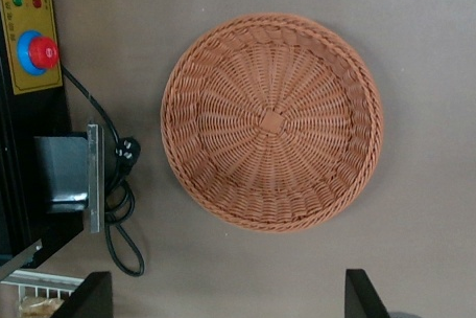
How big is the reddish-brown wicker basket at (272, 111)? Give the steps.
Real size ≈ 28.8 cm
Edge pixels: (162, 122), (382, 122)
Size in the image = 382 - 162 = 220 px
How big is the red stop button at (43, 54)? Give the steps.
Real size ≈ 4.1 cm
Edge pixels: (43, 37), (43, 68)
Size in the image = 68 - 37 = 31 px
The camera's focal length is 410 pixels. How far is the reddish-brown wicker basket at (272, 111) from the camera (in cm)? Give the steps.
Distance from the camera = focal length · real size / size in the image = 410 · 28.8 / 220 = 53.7 cm
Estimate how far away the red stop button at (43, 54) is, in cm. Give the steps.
Distance from the camera = focal length · real size / size in the image = 410 · 4.1 / 31 = 54.2 cm
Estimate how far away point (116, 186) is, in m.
0.607
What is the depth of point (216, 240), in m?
0.627
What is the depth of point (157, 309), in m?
0.661
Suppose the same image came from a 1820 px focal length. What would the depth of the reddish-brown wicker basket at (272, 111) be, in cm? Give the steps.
Distance from the camera = focal length · real size / size in the image = 1820 · 28.8 / 220 = 238.3 cm
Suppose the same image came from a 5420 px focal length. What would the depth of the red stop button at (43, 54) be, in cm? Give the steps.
Distance from the camera = focal length · real size / size in the image = 5420 · 4.1 / 31 = 716.8 cm
